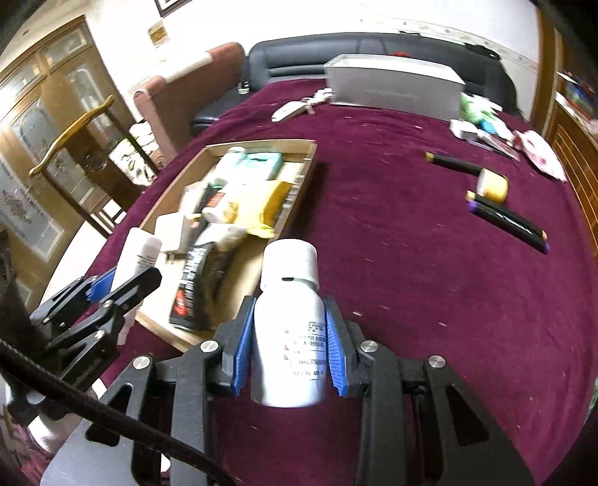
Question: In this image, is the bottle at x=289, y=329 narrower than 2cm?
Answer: No

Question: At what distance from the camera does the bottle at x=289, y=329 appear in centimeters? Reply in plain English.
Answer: The estimated depth of the bottle at x=289, y=329 from the camera is 8.9cm.

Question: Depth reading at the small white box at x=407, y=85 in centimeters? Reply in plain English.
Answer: In camera coordinates, the small white box at x=407, y=85 has a depth of 31.4cm.

